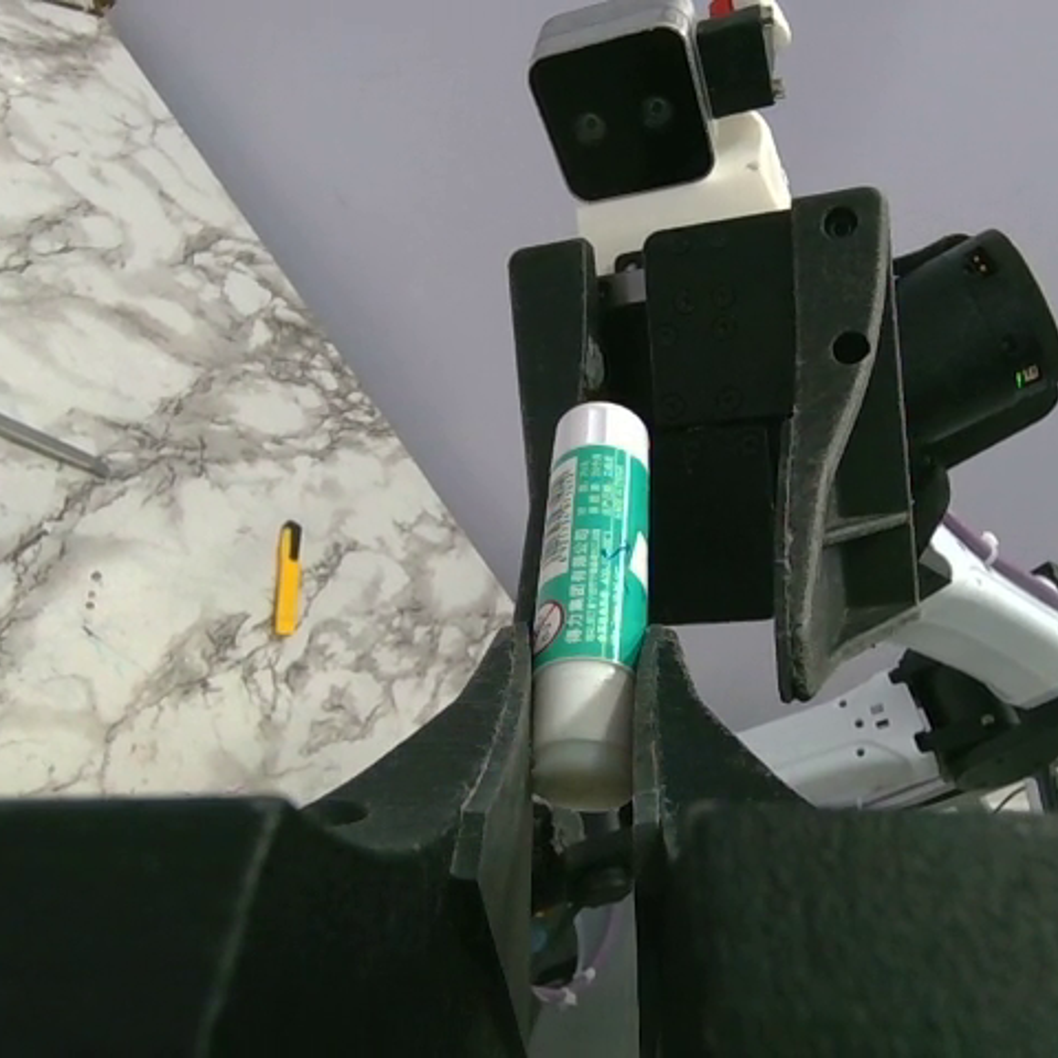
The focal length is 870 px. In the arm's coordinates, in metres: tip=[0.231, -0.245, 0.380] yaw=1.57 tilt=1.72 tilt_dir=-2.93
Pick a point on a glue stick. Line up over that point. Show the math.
Glue stick: pixel (591, 589)
Spot straight below the gripper: (592, 649)
Offset right in the picture ≈ -0.011 m
Offset up in the picture ≈ 0.000 m
Picture right, in the arm's axes = (cos(yaw), sin(yaw)) = (cos(1.57), sin(1.57)) = (0.001, 1.000)
Picture up, in the arm's axes = (-sin(yaw), cos(yaw)) = (-1.000, 0.001)
Move = offset right * picture right + offset up * picture up = -0.011 * (0.001, 1.000) + 0.000 * (-1.000, 0.001) = (0.000, -0.011) m
Goal = tip + move = (0.231, -0.245) + (0.000, -0.011) = (0.231, -0.256) m
Distance to move = sqrt(0.000^2 + (-0.011)^2) = 0.011 m
Lined up before moving (within 0.02 m)? 0.011 < 0.02, so yes
